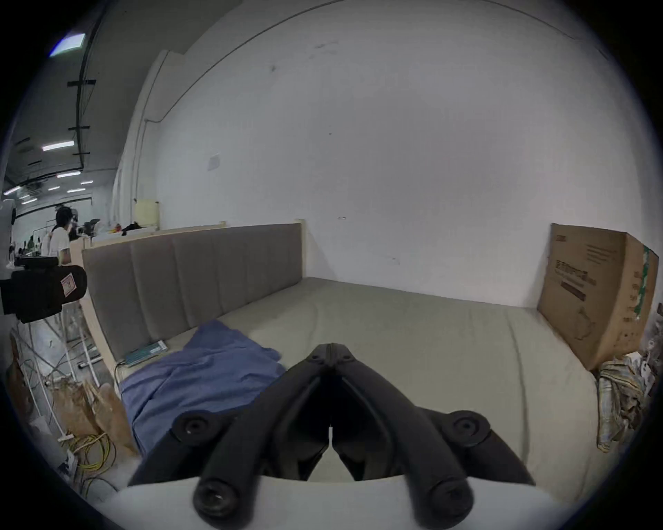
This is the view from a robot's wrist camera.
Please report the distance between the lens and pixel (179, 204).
Approximately 201.2 centimeters.
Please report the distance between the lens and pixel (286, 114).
Approximately 113.0 centimeters.
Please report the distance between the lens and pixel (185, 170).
Approximately 182.3 centimeters.
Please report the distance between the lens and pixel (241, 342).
Approximately 54.2 centimeters.
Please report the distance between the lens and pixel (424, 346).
Approximately 54.6 centimeters.
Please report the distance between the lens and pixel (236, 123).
Approximately 134.3 centimeters.
